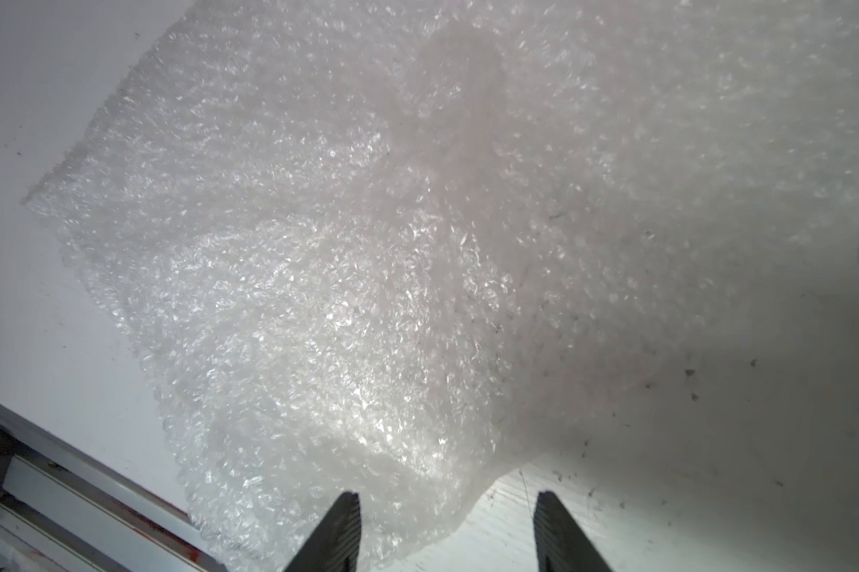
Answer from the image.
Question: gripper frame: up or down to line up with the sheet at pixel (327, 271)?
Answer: up

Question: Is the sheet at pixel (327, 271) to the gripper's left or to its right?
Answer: left

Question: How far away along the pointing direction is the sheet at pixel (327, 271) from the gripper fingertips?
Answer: 4.3 in

